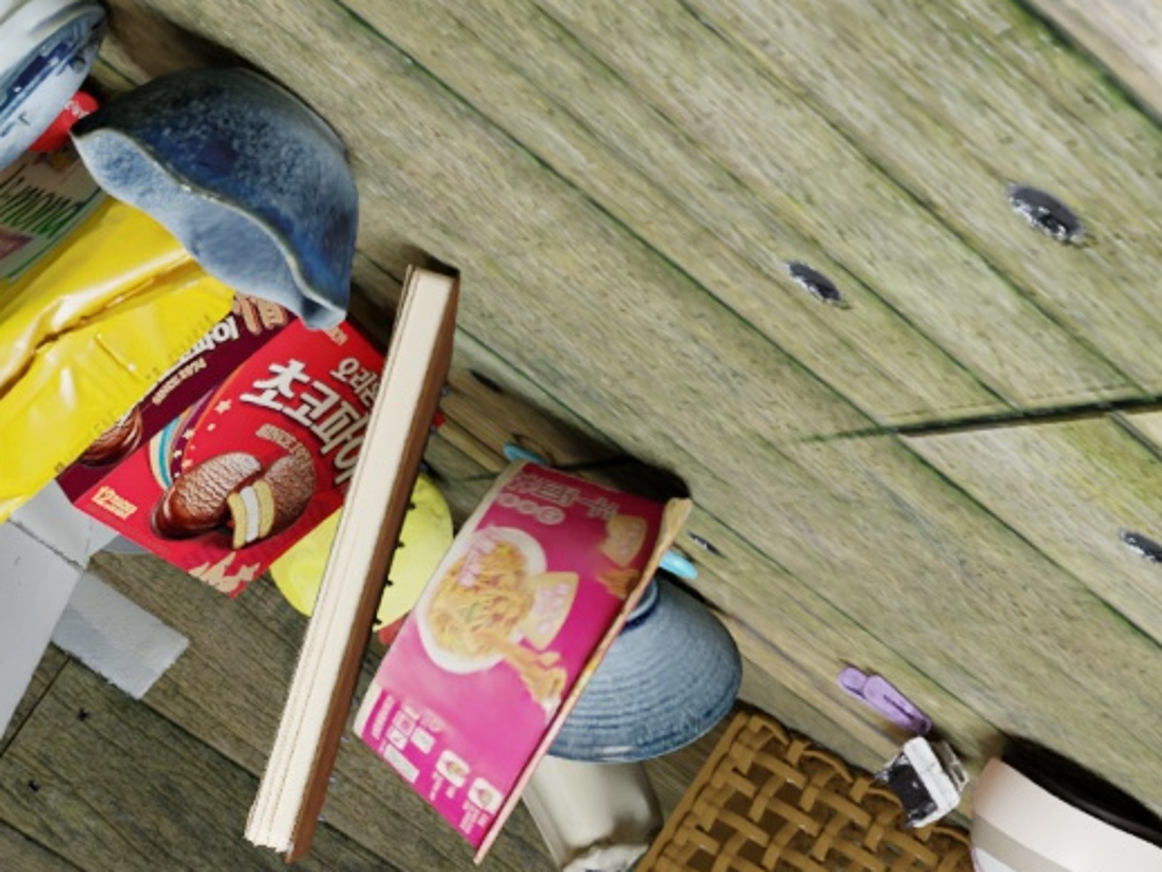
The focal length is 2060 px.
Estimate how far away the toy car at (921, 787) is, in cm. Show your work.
Edge pixels: (902, 744), (948, 815)
Actual span ≈ 4.2 cm
Span in the image = √((948 − 902)² + (815 − 744)²) = 85 px
Distance = focal length × actual span ÷ span in the image = 2060 × 4.2 ÷ 85 = 101.8 cm
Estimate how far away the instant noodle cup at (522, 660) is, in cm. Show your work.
Edge pixels: (681, 500), (463, 839)
Actual span ≈ 17.1 cm
Span in the image = √((681 − 463)² + (839 − 500)²) = 403 px
Distance = focal length × actual span ÷ span in the image = 2060 × 17.1 ÷ 403 = 87.4 cm
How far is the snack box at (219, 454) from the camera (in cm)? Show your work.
Edge pixels: (139, 545), (362, 333)
Actual span ≈ 13.6 cm
Span in the image = √((362 − 139)² + (545 − 333)²) = 308 px
Distance = focal length × actual span ÷ span in the image = 2060 × 13.6 ÷ 308 = 91.0 cm
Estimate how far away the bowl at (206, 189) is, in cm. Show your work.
Edge pixels: (87, 117), (343, 319)
Actual span ≈ 11.1 cm
Span in the image = √((343 − 87)² + (319 − 117)²) = 326 px
Distance = focal length × actual span ÷ span in the image = 2060 × 11.1 ÷ 326 = 70.1 cm
